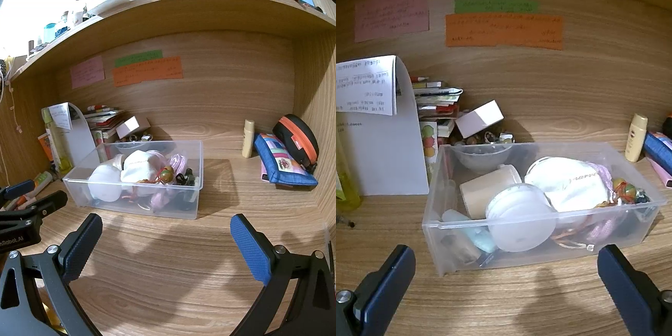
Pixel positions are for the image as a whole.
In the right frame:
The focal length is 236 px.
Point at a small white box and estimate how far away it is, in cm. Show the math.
Pixel: (480, 118)
Endpoints: (458, 129), (500, 109)
Apparent size = √((500 - 458)² + (129 - 109)²) = 47 px
Actual size ≈ 7.2 cm
Depth = focal length · actual size / apparent size = 236 · 7.2 / 47 = 36.2 cm
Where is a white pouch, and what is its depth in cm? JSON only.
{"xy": [574, 183], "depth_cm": 22.5}
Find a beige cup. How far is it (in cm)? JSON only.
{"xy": [486, 187], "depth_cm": 26.1}
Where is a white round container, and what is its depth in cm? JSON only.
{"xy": [520, 220], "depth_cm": 20.0}
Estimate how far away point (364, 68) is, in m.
0.213
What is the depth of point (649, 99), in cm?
43.0
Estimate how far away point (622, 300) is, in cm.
8.0
